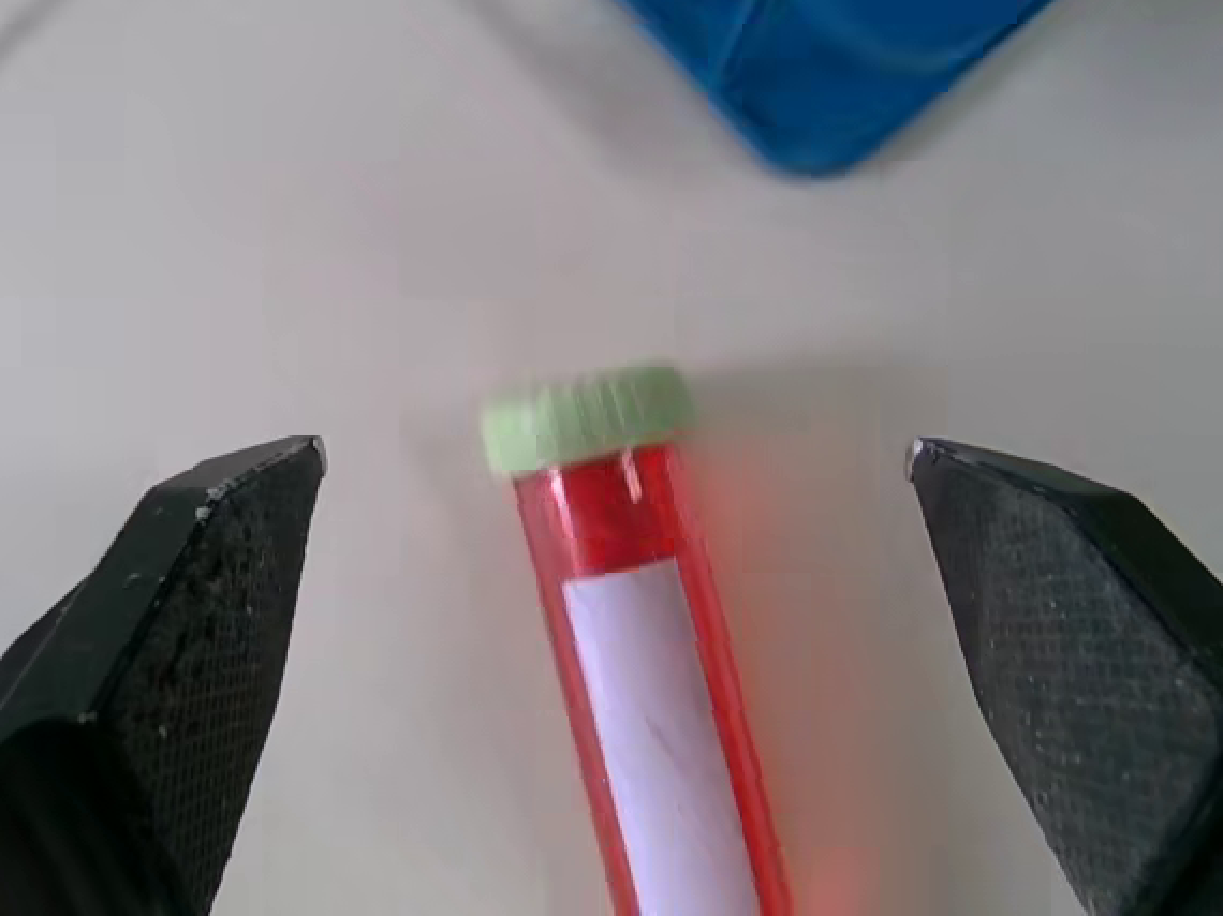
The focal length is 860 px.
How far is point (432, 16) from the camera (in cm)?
16.3
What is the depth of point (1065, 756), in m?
0.07
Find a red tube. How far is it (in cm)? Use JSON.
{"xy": [629, 595], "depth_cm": 13.1}
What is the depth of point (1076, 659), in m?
0.07
